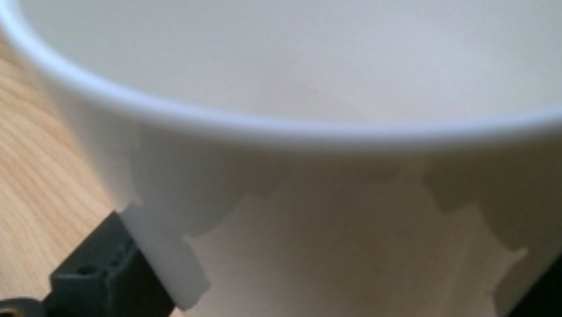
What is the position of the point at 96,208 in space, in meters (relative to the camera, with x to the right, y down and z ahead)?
(-0.080, 0.022, 0.194)

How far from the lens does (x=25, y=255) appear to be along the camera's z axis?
178mm

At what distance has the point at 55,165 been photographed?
0.212 metres

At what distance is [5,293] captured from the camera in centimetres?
16.7

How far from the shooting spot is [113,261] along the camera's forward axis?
0.070 metres

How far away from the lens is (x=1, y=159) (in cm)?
21.6

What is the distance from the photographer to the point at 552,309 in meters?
0.074

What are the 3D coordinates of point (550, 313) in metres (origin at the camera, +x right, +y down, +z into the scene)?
(0.047, 0.027, 0.074)

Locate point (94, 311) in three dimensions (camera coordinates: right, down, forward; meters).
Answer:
(-0.028, 0.023, 0.066)

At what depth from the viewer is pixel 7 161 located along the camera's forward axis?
21.5cm

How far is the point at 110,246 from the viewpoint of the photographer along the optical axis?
0.242 ft

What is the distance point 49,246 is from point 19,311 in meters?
0.132

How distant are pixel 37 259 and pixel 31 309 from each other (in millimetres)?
131

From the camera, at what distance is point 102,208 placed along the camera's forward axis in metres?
0.193

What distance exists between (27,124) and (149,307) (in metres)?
0.196
